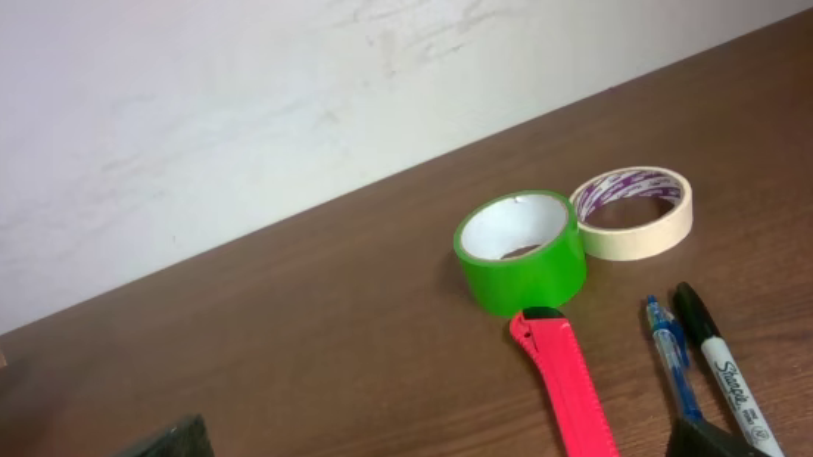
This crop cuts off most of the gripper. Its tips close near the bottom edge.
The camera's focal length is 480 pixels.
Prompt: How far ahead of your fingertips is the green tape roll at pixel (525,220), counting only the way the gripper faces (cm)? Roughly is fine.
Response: approximately 29 centimetres

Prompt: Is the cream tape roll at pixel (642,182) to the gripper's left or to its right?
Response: right

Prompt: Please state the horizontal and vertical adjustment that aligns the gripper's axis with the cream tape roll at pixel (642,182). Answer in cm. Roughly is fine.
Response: right 16 centimetres; down 3 centimetres

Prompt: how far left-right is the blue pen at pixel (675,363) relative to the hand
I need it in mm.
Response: right 128 millimetres

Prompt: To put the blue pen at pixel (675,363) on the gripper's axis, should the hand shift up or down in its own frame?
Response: down

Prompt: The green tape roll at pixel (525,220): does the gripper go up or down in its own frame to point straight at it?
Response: down

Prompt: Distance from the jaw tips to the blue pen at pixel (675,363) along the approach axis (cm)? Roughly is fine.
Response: approximately 15 centimetres

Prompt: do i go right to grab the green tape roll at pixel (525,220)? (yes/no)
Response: yes

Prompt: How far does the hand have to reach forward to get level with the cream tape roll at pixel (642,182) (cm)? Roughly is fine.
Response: approximately 31 centimetres

